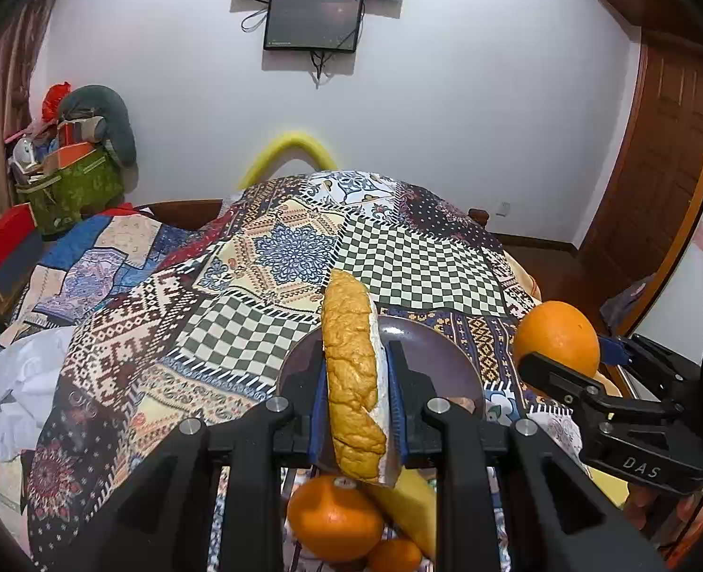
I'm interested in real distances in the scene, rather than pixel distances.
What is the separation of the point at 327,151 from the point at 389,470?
1389 mm

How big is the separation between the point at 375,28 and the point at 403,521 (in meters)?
1.473

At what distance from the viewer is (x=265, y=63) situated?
95.3 centimetres

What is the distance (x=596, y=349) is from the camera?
12.4 centimetres

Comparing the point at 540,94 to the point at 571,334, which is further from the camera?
the point at 540,94

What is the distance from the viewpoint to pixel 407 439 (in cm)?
6.8

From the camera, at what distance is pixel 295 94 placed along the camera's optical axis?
42.32 inches

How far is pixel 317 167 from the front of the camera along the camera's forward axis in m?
1.311

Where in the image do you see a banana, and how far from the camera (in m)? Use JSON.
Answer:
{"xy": [411, 501], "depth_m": 0.145}

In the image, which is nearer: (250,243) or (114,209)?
(250,243)

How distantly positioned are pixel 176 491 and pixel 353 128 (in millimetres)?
1405

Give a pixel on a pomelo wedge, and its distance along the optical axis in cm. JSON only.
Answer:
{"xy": [352, 364], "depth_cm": 10.0}

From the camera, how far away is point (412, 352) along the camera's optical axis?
0.300 metres

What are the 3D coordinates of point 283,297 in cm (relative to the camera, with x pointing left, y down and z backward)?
(8.5, 1.4, -36.0)

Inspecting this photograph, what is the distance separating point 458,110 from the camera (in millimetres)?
1173

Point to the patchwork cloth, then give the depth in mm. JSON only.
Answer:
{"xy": [284, 255], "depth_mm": 420}

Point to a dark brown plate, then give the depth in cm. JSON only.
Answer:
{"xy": [444, 354], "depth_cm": 29.2}

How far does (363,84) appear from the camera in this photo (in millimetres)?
1074

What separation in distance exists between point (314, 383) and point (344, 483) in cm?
11.3

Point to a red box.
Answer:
(5, 241)

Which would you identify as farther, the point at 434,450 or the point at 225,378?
the point at 225,378

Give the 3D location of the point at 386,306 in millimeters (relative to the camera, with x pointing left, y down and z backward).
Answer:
(-45, 26, -375)
